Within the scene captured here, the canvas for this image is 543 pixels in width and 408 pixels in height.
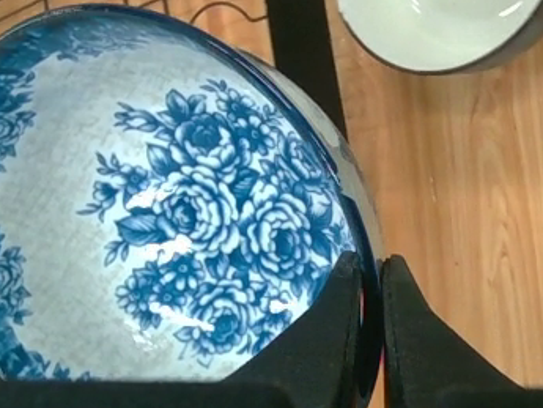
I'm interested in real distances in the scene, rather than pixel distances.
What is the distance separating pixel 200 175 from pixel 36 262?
0.05m

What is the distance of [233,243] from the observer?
0.19 meters

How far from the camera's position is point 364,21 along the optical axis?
31.6cm

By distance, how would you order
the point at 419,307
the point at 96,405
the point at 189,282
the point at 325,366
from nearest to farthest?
the point at 96,405, the point at 325,366, the point at 419,307, the point at 189,282

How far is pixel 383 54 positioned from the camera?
0.997 ft

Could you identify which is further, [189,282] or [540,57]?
[540,57]

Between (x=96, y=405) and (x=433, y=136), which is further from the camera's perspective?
(x=433, y=136)

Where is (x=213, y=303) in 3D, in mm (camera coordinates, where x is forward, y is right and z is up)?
(197, -16, -28)

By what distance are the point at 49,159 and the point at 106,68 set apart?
3.4 centimetres

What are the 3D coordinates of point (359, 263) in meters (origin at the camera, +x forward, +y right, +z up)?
(0.128, 0.017, -0.011)

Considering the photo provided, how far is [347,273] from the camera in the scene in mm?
122

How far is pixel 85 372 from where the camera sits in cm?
19.7

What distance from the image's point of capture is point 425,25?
316 mm

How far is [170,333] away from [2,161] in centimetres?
6.4

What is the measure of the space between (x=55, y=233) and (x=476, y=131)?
0.23 meters

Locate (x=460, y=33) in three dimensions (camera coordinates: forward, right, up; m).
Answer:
(0.309, 0.089, 0.080)

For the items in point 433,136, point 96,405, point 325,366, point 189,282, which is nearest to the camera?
point 96,405

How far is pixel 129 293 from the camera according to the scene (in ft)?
0.67

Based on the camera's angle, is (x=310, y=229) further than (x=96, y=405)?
Yes

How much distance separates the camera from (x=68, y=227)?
19.8cm

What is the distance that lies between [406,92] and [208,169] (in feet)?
0.69

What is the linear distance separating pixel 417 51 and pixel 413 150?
0.08 m

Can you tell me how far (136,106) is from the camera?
0.18 meters
